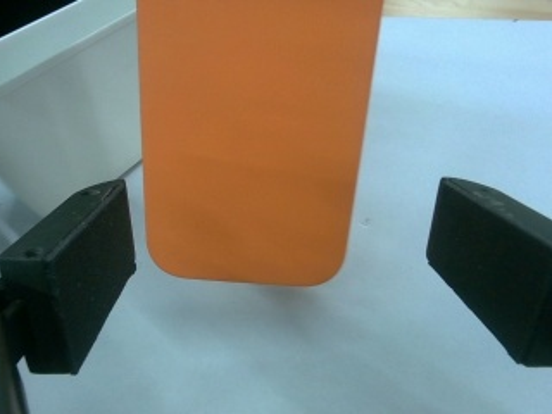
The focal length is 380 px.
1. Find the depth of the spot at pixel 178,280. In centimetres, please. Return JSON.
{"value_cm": 19.7}
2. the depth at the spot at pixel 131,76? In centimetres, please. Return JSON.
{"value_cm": 24.5}
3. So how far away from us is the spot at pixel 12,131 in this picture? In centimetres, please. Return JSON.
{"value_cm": 19.9}
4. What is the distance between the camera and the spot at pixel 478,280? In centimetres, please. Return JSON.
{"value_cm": 8.2}
